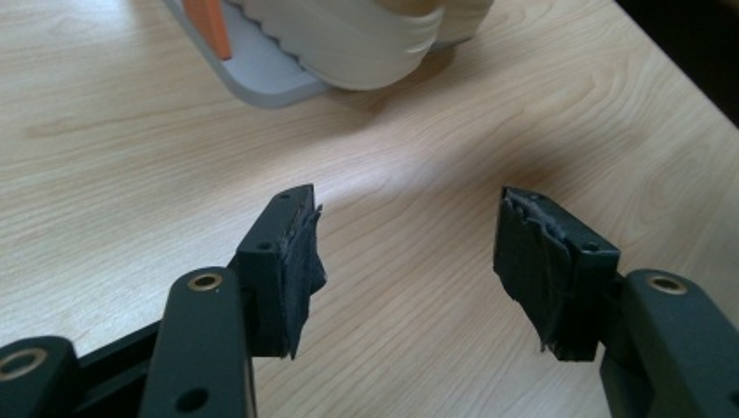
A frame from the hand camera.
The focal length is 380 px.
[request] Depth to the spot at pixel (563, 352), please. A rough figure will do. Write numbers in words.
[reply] seventy-nine millimetres
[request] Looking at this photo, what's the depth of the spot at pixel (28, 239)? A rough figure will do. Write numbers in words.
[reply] one hundred forty-seven millimetres
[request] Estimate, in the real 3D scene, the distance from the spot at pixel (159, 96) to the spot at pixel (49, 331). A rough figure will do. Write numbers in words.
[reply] one hundred nineteen millimetres
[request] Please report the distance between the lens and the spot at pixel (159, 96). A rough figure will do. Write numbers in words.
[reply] one hundred ninety-six millimetres
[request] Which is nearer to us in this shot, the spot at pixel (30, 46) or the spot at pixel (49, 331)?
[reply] the spot at pixel (49, 331)
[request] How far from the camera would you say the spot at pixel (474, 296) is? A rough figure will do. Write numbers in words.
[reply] two hundred thirteen millimetres
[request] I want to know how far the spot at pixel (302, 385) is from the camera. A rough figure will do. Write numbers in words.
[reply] one hundred sixty-one millimetres
